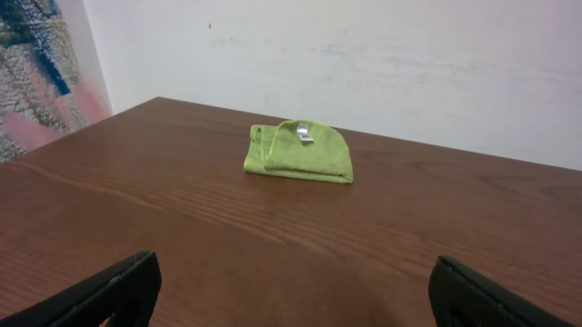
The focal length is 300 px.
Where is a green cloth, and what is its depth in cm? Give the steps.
Pixel: (285, 157)
Opposite edges: (250, 144), (348, 154)
Apparent size = sqrt((348 - 250)^2 + (154 - 144)^2) = 99 px
Actual size ≈ 15.9 cm
Depth = focal length * actual size / apparent size = 300 * 15.9 / 99 = 48.2 cm
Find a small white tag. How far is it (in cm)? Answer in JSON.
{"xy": [304, 135], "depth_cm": 49.1}
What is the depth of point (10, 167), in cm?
44.2
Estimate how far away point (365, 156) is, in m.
0.530
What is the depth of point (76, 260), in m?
0.303
